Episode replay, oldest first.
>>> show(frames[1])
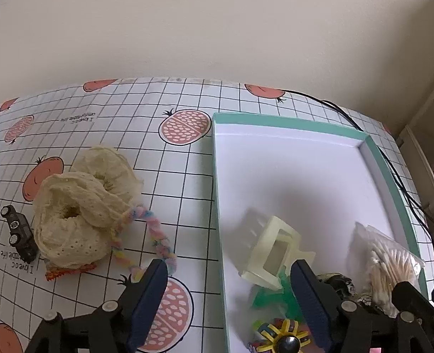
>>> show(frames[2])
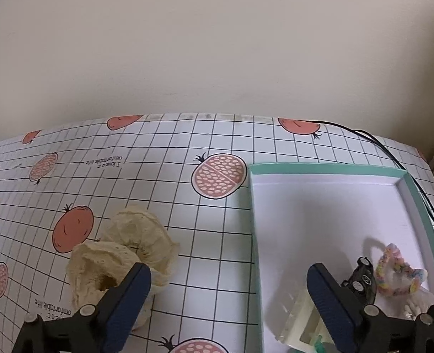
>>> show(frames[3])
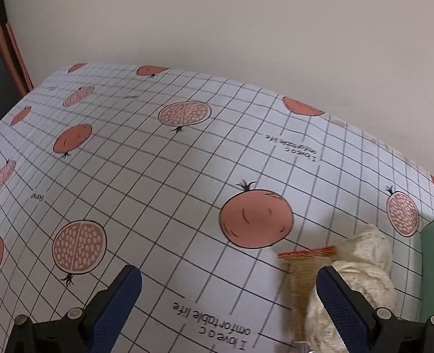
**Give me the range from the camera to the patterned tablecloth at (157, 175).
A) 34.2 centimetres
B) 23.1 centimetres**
B

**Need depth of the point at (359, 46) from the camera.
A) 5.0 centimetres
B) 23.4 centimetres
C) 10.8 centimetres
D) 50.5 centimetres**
B

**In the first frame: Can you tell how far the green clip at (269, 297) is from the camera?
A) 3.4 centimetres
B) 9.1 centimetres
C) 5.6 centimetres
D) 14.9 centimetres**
D

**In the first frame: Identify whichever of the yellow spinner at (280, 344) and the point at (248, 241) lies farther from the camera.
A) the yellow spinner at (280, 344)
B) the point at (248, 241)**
B

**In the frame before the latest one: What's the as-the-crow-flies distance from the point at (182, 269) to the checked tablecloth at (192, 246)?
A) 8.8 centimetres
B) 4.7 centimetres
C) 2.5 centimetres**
C

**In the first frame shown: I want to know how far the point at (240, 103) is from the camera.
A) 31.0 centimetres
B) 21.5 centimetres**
A

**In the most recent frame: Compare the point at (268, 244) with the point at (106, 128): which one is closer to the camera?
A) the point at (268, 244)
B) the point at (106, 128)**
A

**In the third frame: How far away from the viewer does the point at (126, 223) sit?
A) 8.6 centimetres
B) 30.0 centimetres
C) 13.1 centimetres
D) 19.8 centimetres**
D

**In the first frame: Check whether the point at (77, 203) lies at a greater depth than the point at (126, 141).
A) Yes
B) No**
B

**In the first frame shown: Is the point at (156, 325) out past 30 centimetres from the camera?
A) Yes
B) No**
B

